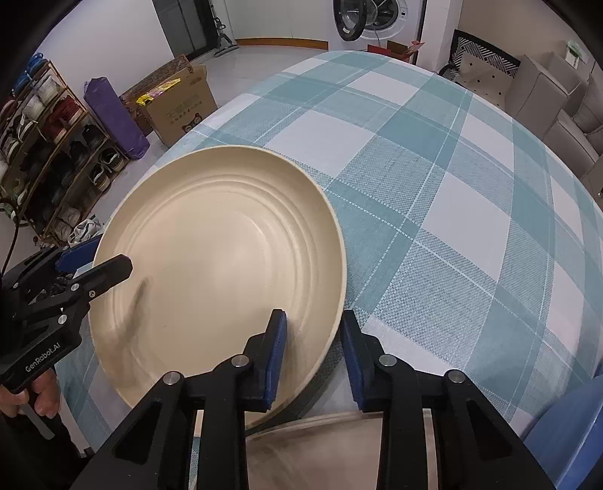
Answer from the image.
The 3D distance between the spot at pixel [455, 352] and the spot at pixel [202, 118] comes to 122 cm.
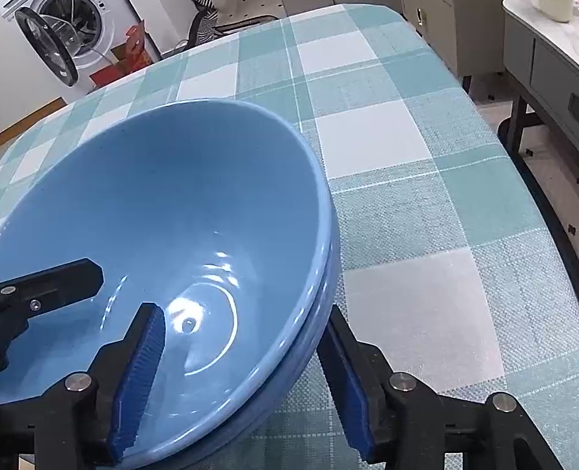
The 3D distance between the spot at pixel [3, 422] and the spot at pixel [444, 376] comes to 17 cm.
